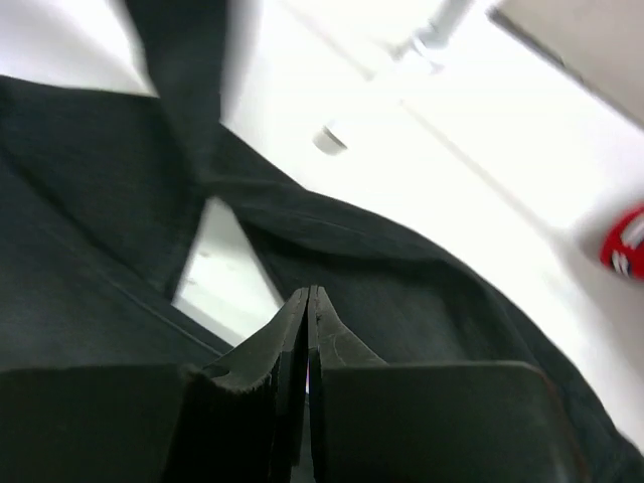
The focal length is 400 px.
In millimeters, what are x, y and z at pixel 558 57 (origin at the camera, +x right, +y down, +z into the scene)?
(323, -256, 540)

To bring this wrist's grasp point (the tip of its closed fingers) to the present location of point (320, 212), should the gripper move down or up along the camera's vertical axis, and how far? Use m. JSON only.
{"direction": "up", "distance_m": 0.045}

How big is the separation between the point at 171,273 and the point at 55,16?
1.051ft

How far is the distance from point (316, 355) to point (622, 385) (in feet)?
1.271

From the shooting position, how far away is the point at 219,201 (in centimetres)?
35.6

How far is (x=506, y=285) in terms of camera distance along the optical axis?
1.214 ft

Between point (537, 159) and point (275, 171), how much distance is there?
11.61 inches

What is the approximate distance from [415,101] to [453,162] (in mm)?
87

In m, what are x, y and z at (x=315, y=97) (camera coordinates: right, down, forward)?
(-0.009, -0.158, 0.426)

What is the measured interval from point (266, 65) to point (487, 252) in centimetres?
30.4

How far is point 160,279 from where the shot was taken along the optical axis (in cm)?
31.2

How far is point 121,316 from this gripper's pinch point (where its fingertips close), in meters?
0.195

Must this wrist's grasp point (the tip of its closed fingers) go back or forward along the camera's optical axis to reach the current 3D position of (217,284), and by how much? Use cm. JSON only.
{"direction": "forward", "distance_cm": 17.7}

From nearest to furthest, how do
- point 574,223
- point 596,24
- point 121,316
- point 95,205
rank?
point 121,316
point 95,205
point 574,223
point 596,24

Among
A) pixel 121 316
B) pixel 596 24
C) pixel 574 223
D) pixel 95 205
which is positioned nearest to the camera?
pixel 121 316

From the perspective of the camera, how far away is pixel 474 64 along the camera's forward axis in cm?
48.9

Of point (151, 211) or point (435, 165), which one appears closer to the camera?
point (151, 211)

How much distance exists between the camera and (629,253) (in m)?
0.345

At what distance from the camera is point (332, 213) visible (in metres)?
0.331

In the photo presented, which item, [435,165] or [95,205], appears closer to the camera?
[95,205]

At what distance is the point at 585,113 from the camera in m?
0.487

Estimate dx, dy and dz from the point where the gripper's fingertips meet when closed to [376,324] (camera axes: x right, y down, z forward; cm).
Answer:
(4.8, 4.6, 17.4)

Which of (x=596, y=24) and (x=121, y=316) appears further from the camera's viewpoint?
(x=596, y=24)

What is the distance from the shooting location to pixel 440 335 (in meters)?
0.324

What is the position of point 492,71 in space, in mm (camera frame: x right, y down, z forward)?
(209, -214, 489)

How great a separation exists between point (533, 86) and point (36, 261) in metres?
0.555

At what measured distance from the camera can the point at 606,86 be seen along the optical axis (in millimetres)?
524
